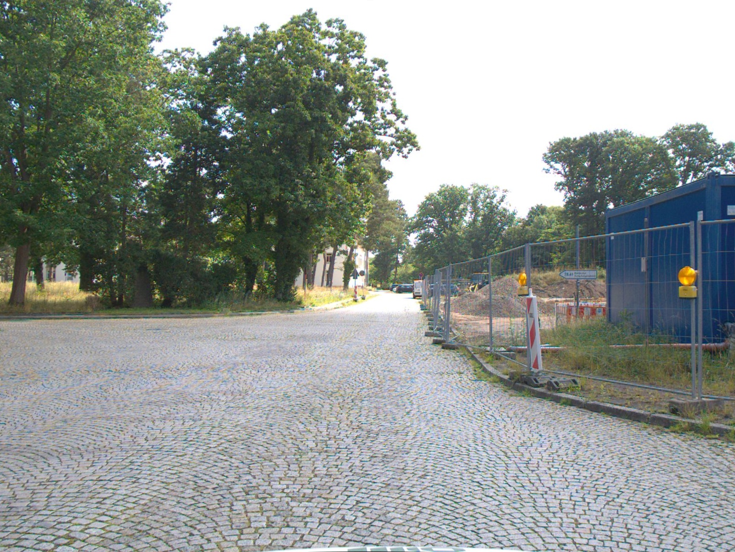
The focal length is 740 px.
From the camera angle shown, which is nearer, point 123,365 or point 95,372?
point 95,372

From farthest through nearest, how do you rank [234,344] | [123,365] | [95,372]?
[234,344], [123,365], [95,372]

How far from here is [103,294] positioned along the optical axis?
40020mm

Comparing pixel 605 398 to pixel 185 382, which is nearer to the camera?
pixel 605 398

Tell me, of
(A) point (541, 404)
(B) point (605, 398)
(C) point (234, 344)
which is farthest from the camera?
(C) point (234, 344)

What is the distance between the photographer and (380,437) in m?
7.63

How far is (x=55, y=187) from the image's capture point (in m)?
35.0

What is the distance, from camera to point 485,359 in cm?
1495

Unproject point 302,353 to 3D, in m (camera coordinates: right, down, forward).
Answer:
(-1.47, 1.65, 16.74)

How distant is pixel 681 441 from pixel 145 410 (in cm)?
616

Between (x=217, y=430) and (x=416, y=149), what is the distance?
41.6 metres

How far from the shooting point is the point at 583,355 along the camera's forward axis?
42.5 ft

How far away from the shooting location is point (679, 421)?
25.7 feet

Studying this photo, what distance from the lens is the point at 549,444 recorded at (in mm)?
7276

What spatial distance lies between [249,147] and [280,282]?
9.16 m

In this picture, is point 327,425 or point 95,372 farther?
point 95,372

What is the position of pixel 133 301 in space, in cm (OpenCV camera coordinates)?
(-1299, 134, 4112)

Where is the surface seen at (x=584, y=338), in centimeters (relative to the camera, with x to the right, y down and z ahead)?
(430, 117, 1471)

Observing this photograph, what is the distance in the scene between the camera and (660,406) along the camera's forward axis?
9.43 meters

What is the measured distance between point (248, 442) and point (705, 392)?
6.24 meters

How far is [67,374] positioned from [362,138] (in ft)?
104

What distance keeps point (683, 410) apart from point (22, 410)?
7987 mm

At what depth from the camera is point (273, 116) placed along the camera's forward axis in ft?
141
